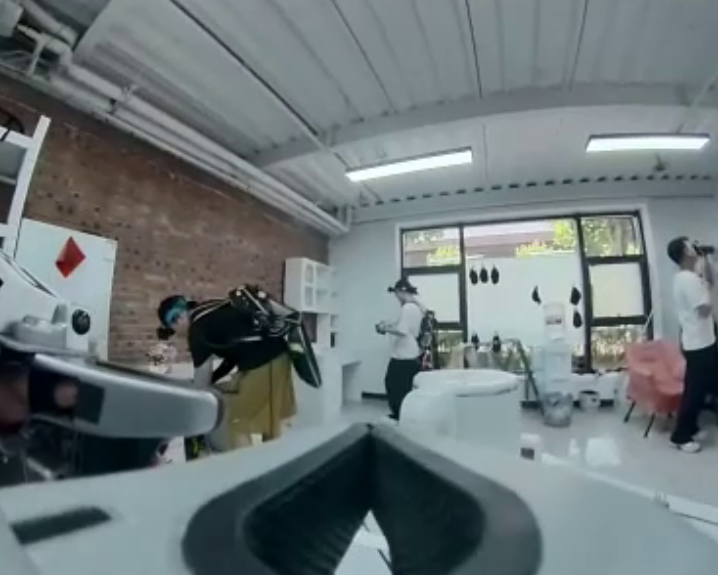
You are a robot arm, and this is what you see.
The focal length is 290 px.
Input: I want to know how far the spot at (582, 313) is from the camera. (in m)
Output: 3.30 metres
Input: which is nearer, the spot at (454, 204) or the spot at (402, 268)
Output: the spot at (454, 204)
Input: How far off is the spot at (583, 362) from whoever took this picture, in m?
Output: 3.22 metres
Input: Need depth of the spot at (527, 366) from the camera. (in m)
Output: 3.16 metres
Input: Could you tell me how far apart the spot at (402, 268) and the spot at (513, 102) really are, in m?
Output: 2.89 metres
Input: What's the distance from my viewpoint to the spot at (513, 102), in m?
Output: 1.88 metres
